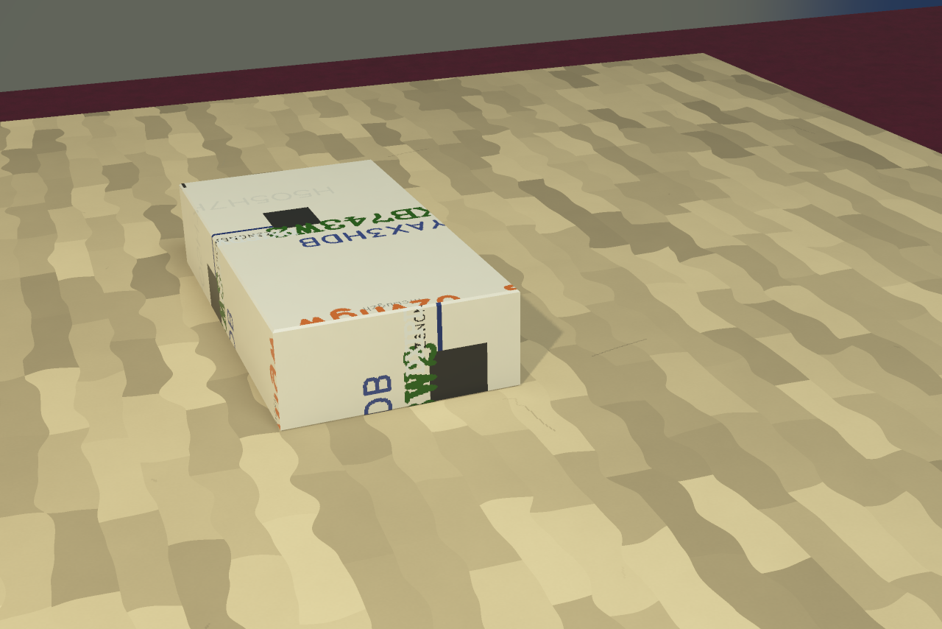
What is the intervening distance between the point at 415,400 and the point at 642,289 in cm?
13.8

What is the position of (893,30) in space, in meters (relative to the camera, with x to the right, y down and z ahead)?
(1.736, -1.167, 5.529)

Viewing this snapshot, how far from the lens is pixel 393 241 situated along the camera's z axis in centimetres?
51.2

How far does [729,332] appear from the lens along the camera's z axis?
1.711 feet

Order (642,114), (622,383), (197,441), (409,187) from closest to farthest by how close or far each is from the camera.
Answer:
(197,441) → (622,383) → (409,187) → (642,114)

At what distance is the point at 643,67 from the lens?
92.9cm

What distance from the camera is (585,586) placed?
0.37m

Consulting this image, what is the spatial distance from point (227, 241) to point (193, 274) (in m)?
0.08

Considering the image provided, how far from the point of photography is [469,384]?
1.552 ft

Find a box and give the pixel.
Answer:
(347, 293)

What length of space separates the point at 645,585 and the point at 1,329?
0.29 meters

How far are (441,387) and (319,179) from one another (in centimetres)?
15.4

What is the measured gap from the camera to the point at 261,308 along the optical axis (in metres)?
0.46

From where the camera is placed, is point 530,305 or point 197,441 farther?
point 530,305

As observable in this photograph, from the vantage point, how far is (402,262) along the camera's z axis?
492mm

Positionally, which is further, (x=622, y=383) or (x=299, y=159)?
(x=299, y=159)

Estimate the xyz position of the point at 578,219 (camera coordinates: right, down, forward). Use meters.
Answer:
(0.052, -0.046, 0.645)

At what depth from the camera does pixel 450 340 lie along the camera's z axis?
46.4 centimetres
